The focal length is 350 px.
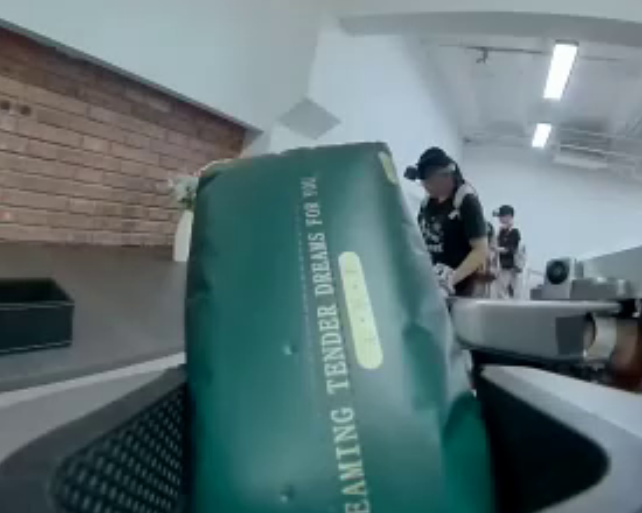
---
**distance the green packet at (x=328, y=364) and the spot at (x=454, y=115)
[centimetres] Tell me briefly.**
Estimated: 565.5 centimeters.

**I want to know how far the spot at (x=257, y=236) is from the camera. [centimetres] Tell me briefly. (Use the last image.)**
The depth is 9.8 centimeters.

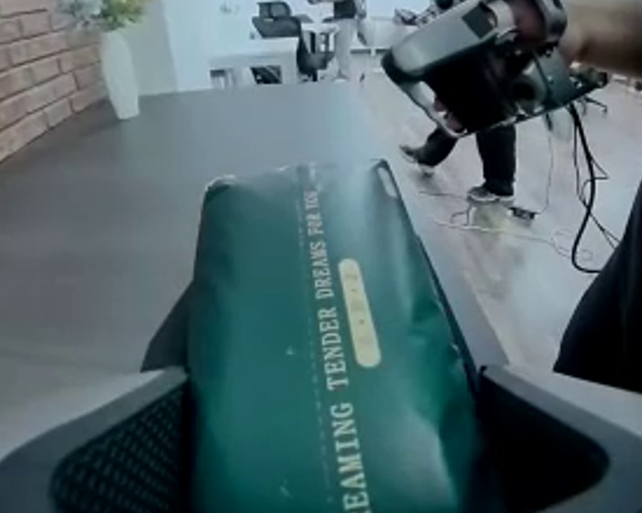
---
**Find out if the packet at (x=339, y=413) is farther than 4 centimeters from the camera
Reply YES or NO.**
YES

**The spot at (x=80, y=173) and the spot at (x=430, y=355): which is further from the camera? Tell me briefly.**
The spot at (x=80, y=173) is further away.

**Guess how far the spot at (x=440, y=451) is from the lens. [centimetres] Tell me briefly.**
Maybe 7.5 centimeters.

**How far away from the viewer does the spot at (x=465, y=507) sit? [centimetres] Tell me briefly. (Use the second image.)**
Estimated at 6.7 centimeters.

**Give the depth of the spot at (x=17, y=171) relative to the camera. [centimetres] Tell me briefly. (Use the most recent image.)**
The camera is 52.7 centimeters from the spot at (x=17, y=171).

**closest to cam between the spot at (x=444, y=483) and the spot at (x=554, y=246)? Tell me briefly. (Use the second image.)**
That would be the spot at (x=444, y=483).

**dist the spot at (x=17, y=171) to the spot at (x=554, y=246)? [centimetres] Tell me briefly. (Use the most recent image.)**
Approximately 204.8 centimeters.

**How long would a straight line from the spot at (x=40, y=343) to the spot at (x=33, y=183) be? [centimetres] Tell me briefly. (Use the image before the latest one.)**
I get 75.9 centimeters.

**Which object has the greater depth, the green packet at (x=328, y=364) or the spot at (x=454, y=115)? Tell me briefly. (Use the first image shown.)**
the spot at (x=454, y=115)

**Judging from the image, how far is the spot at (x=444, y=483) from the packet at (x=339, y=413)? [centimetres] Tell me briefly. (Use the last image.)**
It comes to 2.9 centimeters.

